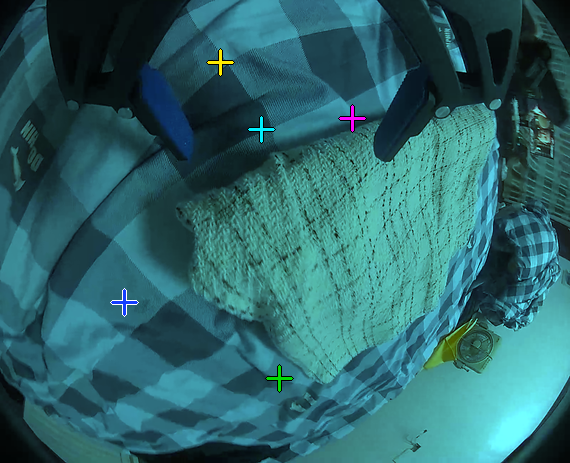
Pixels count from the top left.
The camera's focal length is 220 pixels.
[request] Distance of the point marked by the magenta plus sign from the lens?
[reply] 19.4 cm
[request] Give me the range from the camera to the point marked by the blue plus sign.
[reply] 15.9 cm
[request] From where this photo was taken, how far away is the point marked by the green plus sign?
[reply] 27.6 cm
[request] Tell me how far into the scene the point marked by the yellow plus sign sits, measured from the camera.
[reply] 14.0 cm
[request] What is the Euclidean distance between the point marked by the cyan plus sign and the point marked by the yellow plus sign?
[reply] 7.0 cm
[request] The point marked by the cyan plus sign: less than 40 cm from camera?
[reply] yes
